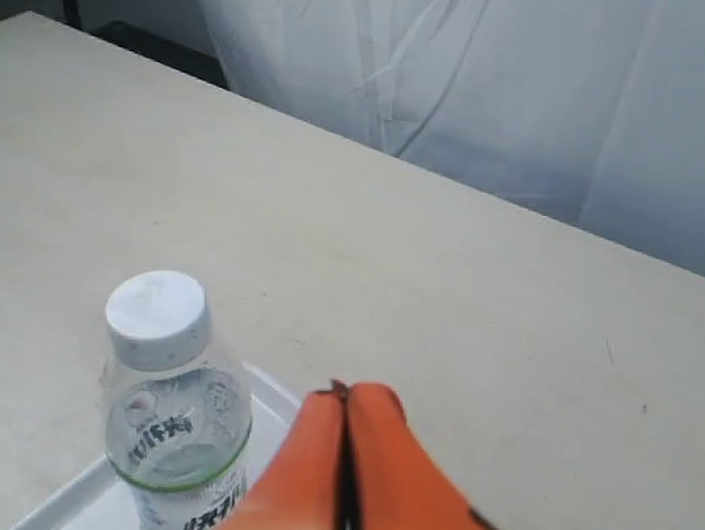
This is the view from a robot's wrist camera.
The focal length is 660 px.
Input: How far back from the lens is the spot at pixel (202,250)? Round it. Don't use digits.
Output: Sixty-three centimetres
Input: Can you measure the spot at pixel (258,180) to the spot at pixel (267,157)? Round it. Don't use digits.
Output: Four centimetres
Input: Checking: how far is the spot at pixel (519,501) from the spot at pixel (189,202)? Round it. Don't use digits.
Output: Forty-two centimetres
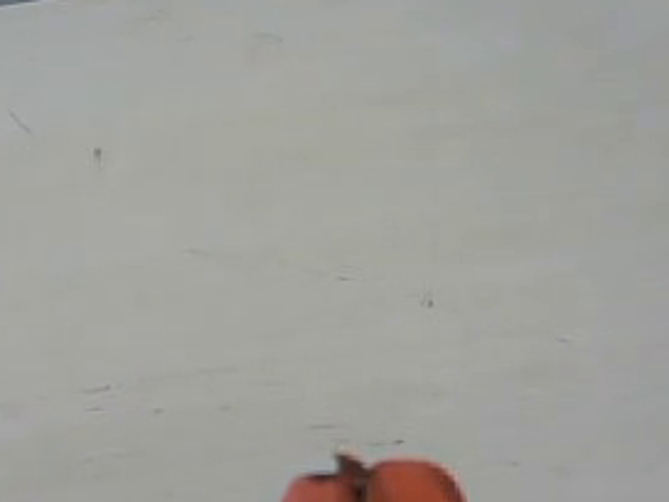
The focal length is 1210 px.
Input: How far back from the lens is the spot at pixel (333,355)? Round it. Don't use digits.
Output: Forty-two centimetres
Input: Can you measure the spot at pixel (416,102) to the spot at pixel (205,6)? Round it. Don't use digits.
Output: Sixteen centimetres
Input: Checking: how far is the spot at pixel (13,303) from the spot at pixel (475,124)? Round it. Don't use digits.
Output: Twenty-one centimetres
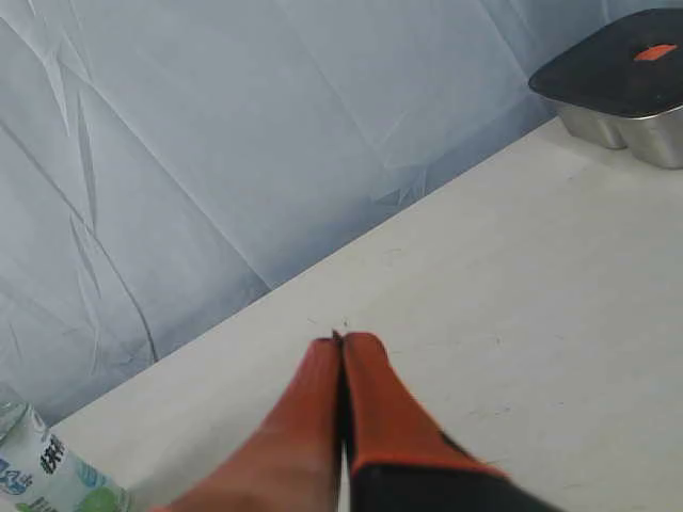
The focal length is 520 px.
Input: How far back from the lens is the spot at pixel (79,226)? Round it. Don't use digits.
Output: Seventy-two centimetres
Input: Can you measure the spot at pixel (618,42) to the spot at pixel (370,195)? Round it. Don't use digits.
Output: Thirty-five centimetres
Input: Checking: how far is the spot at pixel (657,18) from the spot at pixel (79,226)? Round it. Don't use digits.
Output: Seventy-five centimetres
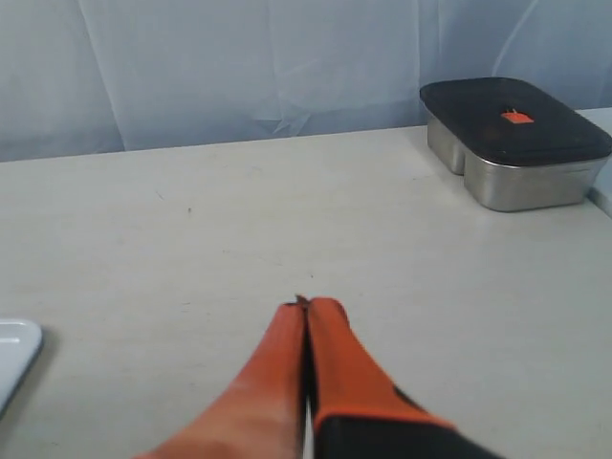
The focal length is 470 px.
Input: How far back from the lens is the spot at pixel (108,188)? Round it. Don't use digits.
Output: Fifty-nine centimetres
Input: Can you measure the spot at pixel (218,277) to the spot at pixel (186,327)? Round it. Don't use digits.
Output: Six centimetres
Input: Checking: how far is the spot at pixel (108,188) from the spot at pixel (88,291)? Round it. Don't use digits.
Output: Nineteen centimetres
